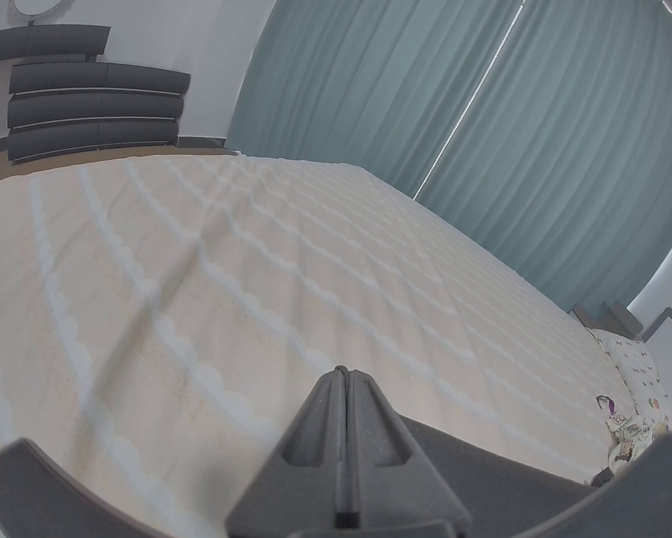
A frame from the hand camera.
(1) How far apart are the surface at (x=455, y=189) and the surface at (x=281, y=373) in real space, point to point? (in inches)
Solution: 53.0
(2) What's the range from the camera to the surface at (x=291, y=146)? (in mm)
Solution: 1545
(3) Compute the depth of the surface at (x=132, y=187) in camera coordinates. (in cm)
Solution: 26.1
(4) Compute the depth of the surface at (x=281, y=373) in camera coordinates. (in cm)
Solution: 17.7
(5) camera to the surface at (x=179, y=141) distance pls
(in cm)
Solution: 139.7
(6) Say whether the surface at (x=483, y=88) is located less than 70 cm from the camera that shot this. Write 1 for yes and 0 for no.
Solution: 0
